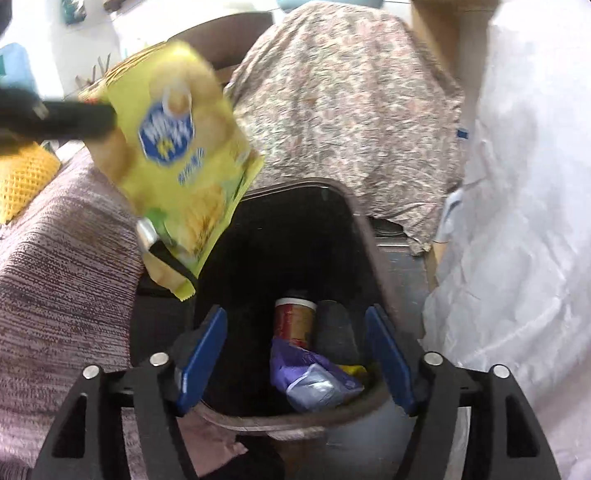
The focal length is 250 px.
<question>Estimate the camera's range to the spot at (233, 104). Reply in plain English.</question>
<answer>It's roughly 54.2 centimeters from the lens.</answer>
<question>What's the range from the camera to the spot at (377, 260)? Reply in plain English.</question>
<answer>23.8 centimeters or so.</answer>
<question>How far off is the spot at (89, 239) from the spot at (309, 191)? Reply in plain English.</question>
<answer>Just about 27.7 centimeters.</answer>
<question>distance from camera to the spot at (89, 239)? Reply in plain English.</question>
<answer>I'd estimate 15.0 centimeters.</answer>
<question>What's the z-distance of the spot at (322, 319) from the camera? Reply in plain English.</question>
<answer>About 51.1 centimeters from the camera.</answer>
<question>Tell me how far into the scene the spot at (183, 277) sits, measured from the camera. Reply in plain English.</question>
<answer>Maybe 14.3 centimeters.</answer>
